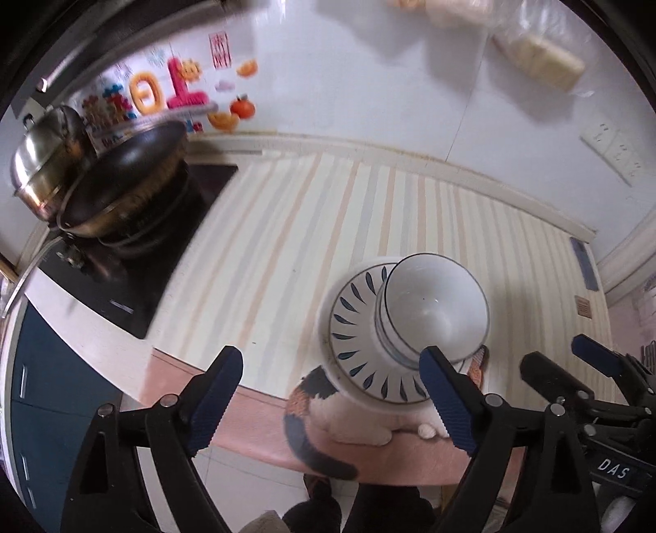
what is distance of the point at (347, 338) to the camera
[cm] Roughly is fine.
About 30cm.

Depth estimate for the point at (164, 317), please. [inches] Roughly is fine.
About 13in.

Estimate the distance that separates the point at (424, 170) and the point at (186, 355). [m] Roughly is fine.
About 0.55m.

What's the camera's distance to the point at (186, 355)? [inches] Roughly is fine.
About 12in.

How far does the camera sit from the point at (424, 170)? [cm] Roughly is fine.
About 47cm.

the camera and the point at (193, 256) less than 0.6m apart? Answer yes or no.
Yes.

